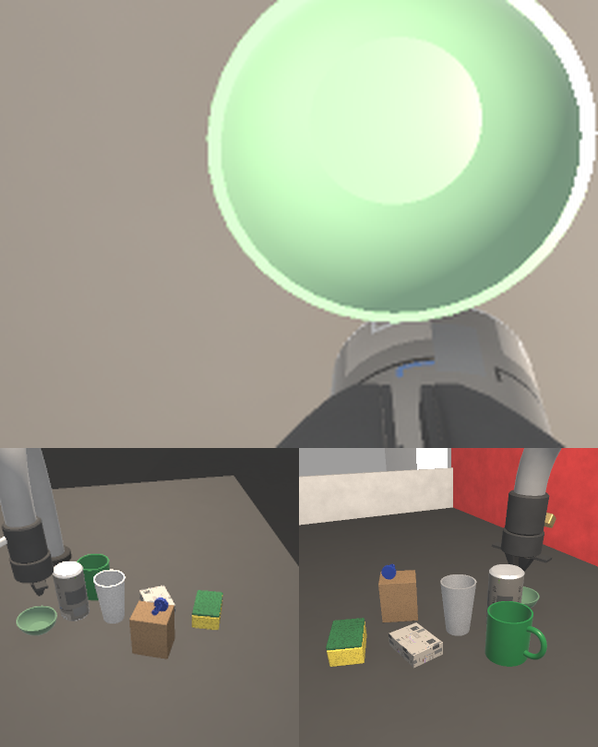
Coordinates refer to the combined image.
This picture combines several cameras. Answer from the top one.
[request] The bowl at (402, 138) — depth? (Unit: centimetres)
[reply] 17.8 centimetres
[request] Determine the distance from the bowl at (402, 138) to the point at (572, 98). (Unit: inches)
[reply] 1.9 inches
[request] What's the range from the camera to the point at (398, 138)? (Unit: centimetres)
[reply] 17.8 centimetres
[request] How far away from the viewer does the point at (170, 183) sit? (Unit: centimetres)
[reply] 19.6 centimetres
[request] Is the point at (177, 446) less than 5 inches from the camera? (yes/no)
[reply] no
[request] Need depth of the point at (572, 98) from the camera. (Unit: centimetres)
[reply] 14.4 centimetres
